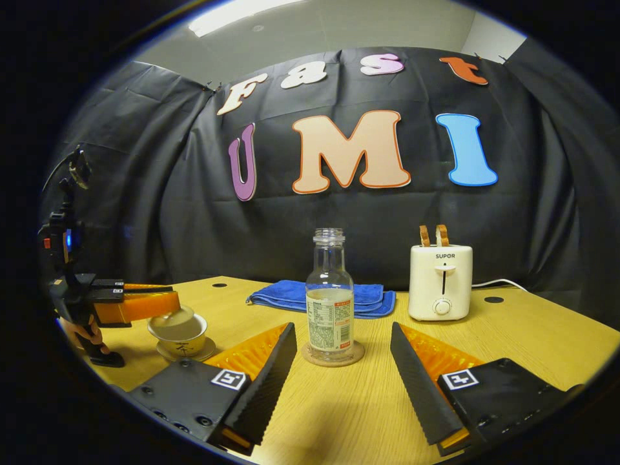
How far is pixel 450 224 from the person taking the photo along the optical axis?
487mm

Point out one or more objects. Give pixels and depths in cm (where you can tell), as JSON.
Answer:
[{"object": "wooden table", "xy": [546, 336]}, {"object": "round coaster", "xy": [332, 358], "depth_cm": 23.6}, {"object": "teacup", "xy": [181, 338]}, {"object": "uncapped water bottle", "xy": [329, 303]}, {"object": "white toaster", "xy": [440, 281], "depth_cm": 30.9}]

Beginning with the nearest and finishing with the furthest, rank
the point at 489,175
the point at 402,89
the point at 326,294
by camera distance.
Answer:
the point at 326,294 → the point at 489,175 → the point at 402,89

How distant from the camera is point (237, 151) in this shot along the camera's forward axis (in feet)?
2.645

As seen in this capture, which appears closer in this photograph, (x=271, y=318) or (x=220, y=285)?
(x=271, y=318)

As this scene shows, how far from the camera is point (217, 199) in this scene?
2.872 feet

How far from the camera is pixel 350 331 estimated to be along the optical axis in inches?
9.54

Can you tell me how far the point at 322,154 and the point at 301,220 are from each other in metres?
0.264

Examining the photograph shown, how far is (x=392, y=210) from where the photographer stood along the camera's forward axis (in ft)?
1.843

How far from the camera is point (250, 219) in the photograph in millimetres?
795

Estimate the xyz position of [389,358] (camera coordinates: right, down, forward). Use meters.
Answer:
(0.105, 0.208, 0.230)

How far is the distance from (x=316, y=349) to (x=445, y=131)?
72.8 centimetres

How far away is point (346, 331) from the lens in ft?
0.777

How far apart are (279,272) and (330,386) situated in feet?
1.930

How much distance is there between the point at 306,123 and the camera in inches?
26.75

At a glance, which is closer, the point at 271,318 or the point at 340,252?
the point at 340,252

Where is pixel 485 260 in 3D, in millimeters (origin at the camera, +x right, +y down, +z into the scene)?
(507, 92, 439)

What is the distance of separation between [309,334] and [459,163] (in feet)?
2.056
